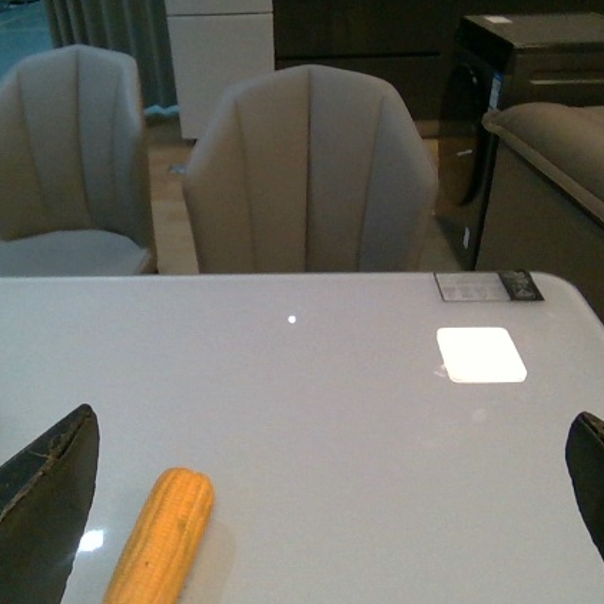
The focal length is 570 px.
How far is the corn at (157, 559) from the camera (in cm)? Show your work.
Physical size ≈ 4.9 cm
Edge pixels: (126, 546), (189, 573)
Size in the image = √((189 - 126)² + (573 - 546)²) = 69 px
Distance from the camera = focal length × physical size / size in the image = 570 × 4.9 / 69 = 40.5 cm
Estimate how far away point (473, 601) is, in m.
0.428
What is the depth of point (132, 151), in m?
1.220
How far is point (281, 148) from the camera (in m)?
1.010
